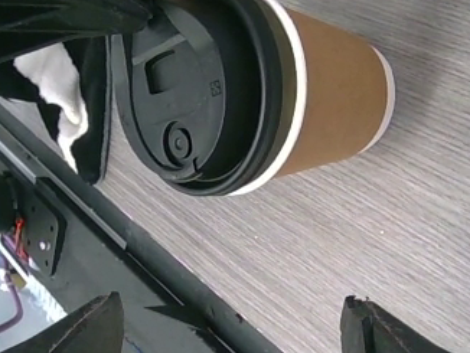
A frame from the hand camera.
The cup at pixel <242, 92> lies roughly 93 mm from the fingertips.
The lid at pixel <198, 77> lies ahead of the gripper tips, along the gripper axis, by 101 mm.
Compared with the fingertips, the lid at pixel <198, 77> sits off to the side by 14 mm left.
